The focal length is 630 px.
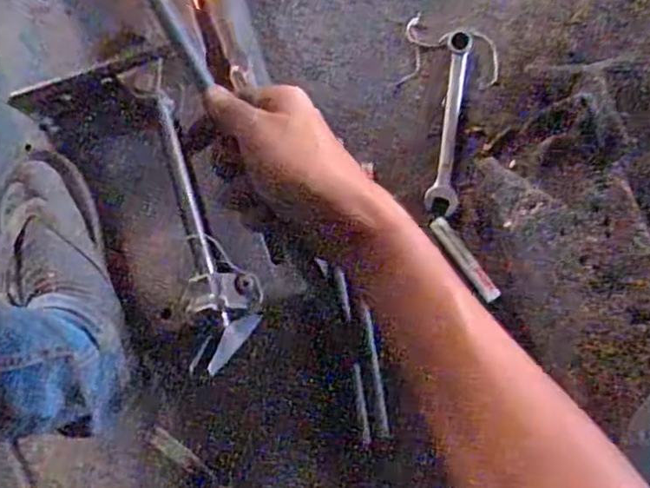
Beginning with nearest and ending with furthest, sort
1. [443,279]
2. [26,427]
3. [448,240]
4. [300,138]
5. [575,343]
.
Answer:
[443,279] < [300,138] < [26,427] < [575,343] < [448,240]

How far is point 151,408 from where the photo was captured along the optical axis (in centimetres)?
66.8

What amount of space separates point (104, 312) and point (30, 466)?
25.7 cm

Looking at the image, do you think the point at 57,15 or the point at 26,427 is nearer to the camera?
the point at 26,427

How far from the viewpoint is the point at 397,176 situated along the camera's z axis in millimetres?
670

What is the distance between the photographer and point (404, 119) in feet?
2.23

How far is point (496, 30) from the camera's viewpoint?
686mm

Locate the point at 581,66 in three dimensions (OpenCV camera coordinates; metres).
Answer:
(0.259, -0.180, 0.635)

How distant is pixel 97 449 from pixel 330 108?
17.58 inches

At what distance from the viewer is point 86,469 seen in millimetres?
671

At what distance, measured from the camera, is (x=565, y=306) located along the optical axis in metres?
0.59

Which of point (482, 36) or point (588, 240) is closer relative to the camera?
point (588, 240)

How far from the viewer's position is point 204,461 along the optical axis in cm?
66.0

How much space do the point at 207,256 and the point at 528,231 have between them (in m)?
0.31

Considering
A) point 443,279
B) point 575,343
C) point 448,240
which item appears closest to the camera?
point 443,279

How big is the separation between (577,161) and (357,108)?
23.3 cm

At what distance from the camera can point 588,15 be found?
692 mm

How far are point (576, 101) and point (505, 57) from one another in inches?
3.85

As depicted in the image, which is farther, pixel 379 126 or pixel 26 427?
pixel 379 126

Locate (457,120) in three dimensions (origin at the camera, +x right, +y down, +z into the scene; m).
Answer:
(0.141, -0.131, 0.666)

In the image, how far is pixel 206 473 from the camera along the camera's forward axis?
0.66 meters

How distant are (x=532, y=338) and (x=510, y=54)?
0.30 meters

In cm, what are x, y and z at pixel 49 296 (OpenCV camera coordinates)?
(-23.1, 4.4, 52.6)
